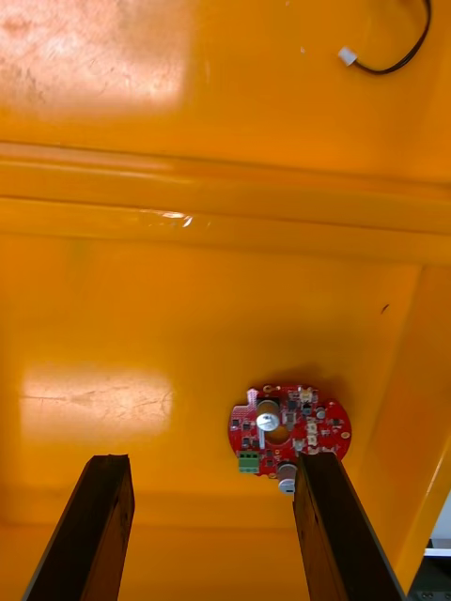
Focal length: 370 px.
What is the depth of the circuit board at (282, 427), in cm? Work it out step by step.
Actual span ≈ 8.8 cm
Edge pixels: (231, 442), (344, 410)
Span in pixels = sqrt((344 - 231)^2 + (442 - 410)^2) = 117 px
Depth = focal length * actual span / span in pixels = 370 * 8.8 / 117 = 27.8 cm
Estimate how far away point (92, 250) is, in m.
0.230
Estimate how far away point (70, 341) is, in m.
0.251
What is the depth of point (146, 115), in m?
0.204
